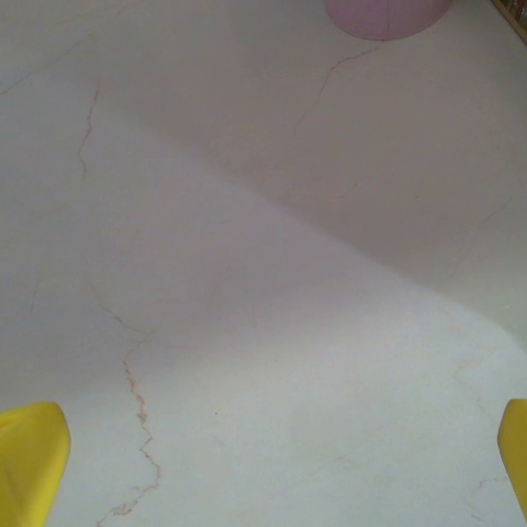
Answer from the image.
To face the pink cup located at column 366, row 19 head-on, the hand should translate 6.5cm to the right and 9.8cm up.
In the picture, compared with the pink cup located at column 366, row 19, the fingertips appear lower.
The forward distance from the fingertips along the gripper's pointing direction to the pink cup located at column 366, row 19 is 30.3cm.
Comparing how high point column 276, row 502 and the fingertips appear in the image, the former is lower.
